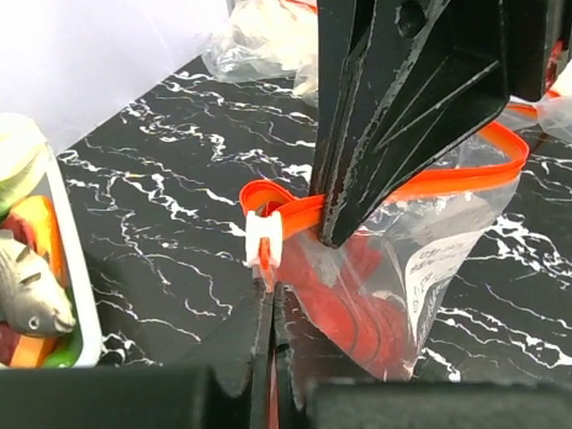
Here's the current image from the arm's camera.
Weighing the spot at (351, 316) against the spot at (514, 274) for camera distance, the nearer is the spot at (351, 316).
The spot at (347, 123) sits 15 centimeters from the camera.
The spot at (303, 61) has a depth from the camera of 76 centimeters.
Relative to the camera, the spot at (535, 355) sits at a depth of 41 centimeters.
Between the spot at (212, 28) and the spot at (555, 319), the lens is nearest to the spot at (555, 319).
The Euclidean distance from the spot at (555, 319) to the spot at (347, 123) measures 38 centimeters.
